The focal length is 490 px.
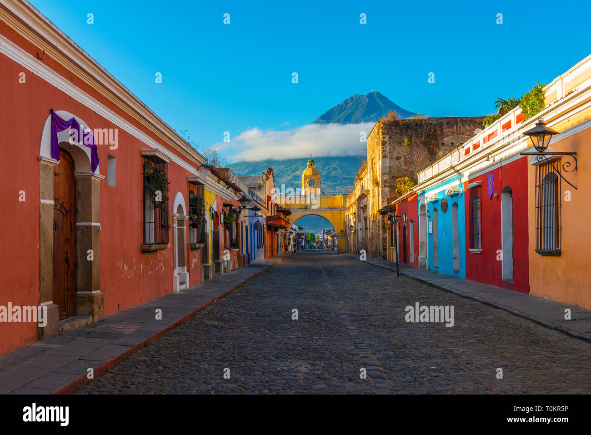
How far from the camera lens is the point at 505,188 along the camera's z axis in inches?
471

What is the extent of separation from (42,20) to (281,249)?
51568 mm

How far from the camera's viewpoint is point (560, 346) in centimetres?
572

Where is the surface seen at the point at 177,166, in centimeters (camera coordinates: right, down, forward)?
(-321, -139, 1348)

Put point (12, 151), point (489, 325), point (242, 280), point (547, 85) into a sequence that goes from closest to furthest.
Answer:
point (12, 151), point (489, 325), point (547, 85), point (242, 280)

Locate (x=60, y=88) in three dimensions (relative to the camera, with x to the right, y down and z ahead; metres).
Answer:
(-3.20, -1.75, 6.71)

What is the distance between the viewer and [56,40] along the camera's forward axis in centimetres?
643

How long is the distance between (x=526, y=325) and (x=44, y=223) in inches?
265

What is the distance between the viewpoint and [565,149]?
8828mm

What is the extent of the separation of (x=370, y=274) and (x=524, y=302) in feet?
35.0

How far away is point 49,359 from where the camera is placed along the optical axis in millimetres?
5004

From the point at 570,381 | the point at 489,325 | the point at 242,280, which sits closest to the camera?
the point at 570,381

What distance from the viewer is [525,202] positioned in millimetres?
10578

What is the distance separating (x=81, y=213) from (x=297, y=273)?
1419cm

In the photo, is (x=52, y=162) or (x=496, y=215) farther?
(x=496, y=215)

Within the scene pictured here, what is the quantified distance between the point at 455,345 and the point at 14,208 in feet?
17.7

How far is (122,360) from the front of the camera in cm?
534

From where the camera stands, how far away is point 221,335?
6980 mm

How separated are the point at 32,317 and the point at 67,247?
1.75 m

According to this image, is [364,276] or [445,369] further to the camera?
[364,276]

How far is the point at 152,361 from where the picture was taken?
538cm

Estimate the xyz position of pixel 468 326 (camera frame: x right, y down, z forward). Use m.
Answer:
(2.58, 1.62, 7.34)

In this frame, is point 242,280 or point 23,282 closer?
point 23,282
